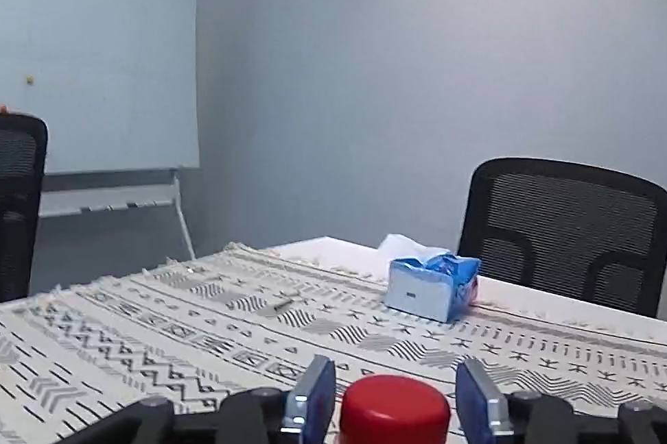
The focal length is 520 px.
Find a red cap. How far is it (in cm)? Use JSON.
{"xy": [394, 421], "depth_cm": 11.6}
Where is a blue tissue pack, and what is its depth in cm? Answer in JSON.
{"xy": [436, 288], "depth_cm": 71.7}
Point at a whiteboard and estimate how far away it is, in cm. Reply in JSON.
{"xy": [101, 34], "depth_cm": 162.0}
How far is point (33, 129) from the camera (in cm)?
75.0
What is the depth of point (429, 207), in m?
1.845
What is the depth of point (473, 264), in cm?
79.1
